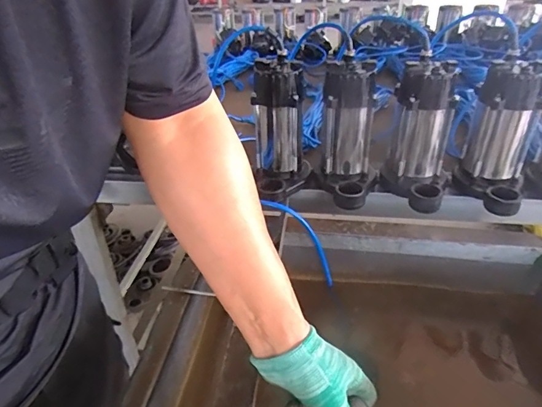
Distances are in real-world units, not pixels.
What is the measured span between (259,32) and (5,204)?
1.541m

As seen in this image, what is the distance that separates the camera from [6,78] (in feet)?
0.696

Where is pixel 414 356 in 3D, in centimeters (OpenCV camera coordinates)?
(24.0, 25.7, 68.2)

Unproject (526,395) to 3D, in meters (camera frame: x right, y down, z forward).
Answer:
(0.387, 0.291, 0.616)

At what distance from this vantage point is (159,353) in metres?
0.494

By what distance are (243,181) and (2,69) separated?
0.233 metres

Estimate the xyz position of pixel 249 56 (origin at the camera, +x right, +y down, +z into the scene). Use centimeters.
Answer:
(-7.8, -54.2, 150.5)

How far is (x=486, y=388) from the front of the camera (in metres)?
0.635

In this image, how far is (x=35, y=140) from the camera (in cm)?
23.8

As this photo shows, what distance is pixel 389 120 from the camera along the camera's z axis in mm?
1192

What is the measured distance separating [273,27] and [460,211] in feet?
3.895

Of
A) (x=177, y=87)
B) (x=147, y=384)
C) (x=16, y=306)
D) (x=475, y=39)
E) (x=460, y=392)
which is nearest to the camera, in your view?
(x=177, y=87)

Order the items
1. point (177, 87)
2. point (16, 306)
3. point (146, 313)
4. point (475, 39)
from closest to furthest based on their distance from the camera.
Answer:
point (177, 87), point (16, 306), point (146, 313), point (475, 39)

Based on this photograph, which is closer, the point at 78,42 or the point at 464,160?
the point at 78,42

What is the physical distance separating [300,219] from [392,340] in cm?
26.5

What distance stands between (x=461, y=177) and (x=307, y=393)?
1.853 feet

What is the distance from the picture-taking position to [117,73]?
0.961 feet

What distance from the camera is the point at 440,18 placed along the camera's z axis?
1537mm

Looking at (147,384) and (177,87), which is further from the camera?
(147,384)

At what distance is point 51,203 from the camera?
0.901 ft

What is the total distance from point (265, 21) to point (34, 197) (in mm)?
1553

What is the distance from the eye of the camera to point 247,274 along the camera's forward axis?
39.1cm

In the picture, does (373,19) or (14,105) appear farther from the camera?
(373,19)
